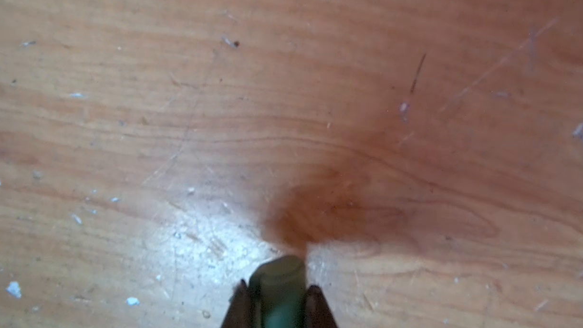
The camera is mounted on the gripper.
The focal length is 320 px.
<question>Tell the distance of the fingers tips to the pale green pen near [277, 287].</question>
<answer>1.0 cm</answer>
